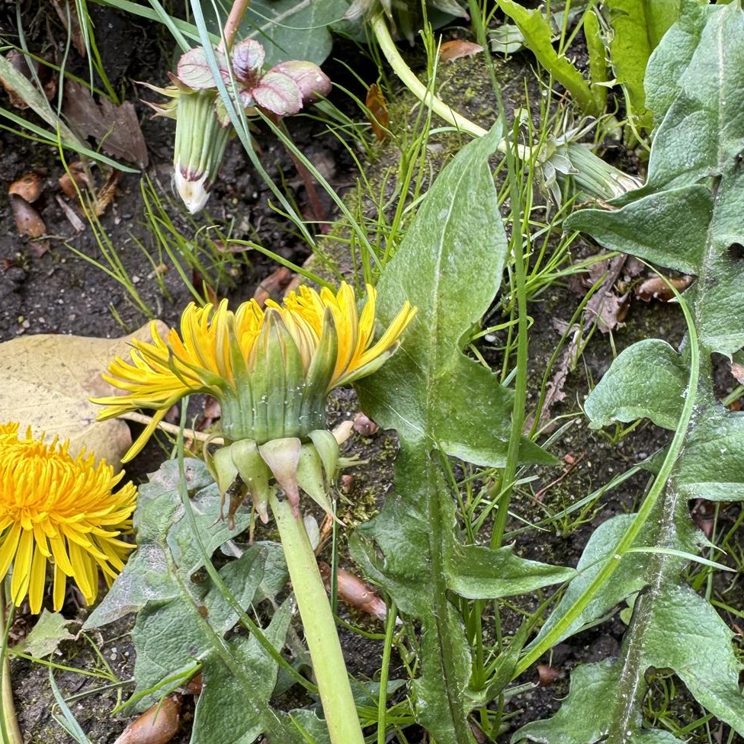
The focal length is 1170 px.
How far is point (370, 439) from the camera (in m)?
0.210
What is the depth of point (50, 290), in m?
0.243
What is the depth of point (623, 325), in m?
0.210
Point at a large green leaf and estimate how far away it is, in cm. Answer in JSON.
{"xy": [725, 449], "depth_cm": 16.3}
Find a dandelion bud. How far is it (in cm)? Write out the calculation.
Pixel: (197, 146)
Edges: (194, 213), (200, 91)
Size in pixels = √((200 - 194)² + (213 - 91)²) = 122 px
Real size ≈ 2.1 cm
Depth = focal length × real size / size in pixels = 1170 × 2.1 / 122 = 20.1 cm
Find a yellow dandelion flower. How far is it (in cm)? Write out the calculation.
Pixel: (257, 362)
Edges: (97, 399), (412, 316)
Size in pixels = √((412 - 97)² + (399 - 316)²) = 326 px
Real size ≈ 4.1 cm
Depth = focal length × real size / size in pixels = 1170 × 4.1 / 326 = 14.7 cm
